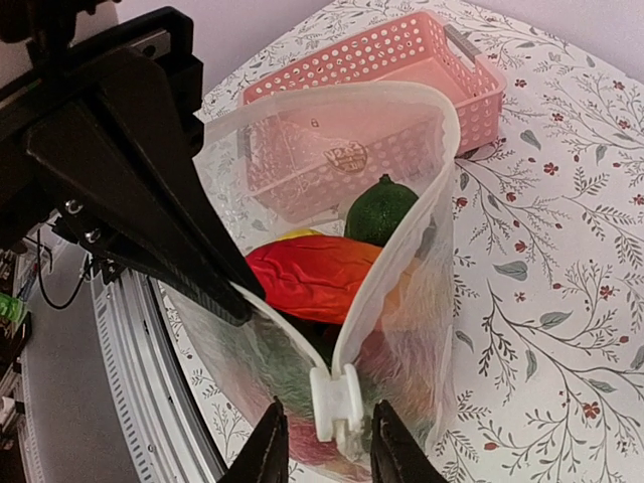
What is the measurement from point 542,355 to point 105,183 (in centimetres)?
31.7

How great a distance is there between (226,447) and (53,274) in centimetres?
65.3

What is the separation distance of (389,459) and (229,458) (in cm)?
33.0

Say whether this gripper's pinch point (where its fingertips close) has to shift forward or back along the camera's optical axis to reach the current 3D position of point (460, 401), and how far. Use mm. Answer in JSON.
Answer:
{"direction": "forward", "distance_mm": 163}

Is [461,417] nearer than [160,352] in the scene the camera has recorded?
Yes

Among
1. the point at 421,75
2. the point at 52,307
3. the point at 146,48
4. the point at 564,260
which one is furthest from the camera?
the point at 52,307

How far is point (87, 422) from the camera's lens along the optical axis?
1.352 ft

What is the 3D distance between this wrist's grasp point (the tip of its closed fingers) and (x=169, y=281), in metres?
0.06

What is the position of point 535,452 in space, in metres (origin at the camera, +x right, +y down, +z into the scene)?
(0.176, 0.176, 0.208)

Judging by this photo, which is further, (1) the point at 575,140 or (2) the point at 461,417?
(1) the point at 575,140

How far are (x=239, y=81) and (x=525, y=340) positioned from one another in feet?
2.15

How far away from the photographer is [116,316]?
1.566ft

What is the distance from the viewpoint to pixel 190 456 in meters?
0.33

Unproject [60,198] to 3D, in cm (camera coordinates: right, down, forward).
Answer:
(-7.6, -1.2, 7.9)

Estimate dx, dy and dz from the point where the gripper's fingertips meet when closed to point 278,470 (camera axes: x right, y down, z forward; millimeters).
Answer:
(-11, -4, -34)

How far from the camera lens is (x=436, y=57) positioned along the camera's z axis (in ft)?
1.41

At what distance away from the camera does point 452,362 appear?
0.898 ft

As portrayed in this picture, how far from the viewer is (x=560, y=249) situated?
0.27 meters

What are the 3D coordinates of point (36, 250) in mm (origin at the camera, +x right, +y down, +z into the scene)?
(-726, 26, 658)

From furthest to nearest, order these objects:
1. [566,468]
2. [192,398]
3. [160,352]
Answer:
[160,352], [192,398], [566,468]

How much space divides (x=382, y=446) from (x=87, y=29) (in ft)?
0.48

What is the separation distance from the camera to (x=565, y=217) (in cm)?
28.1

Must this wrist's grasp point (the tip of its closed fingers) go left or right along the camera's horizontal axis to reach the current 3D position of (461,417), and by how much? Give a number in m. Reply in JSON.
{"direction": "right", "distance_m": 0.116}

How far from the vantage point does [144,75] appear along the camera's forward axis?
0.08 meters

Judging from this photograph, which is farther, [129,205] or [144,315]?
[144,315]

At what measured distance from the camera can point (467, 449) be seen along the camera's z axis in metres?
0.23

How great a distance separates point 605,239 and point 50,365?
2.978 feet
